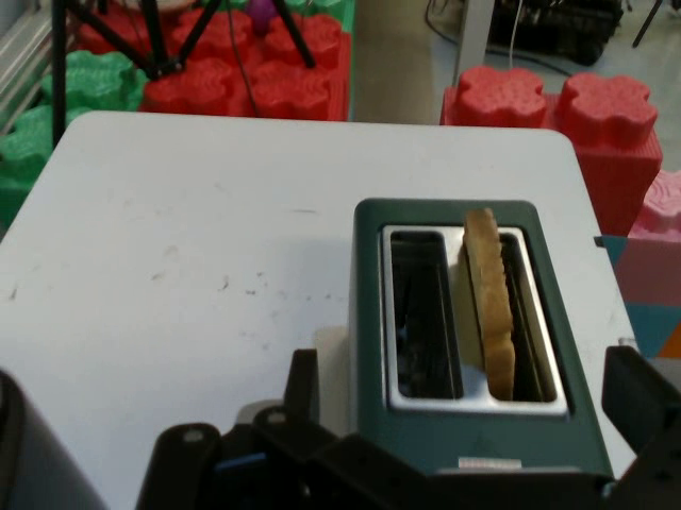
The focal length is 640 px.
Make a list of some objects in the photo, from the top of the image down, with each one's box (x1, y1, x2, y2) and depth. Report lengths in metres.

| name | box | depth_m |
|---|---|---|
| black tripod | [52, 0, 316, 147] | 0.948 |
| red plastic block | [77, 2, 177, 54] | 1.087 |
| red plastic block | [265, 14, 342, 69] | 1.066 |
| green plastic block | [41, 51, 147, 110] | 0.951 |
| red plastic block | [441, 67, 547, 128] | 0.915 |
| green plastic block | [0, 105, 90, 188] | 0.835 |
| green plastic block | [0, 176, 32, 231] | 0.844 |
| bread slice | [464, 208, 515, 401] | 0.347 |
| red plastic block | [615, 239, 681, 307] | 1.046 |

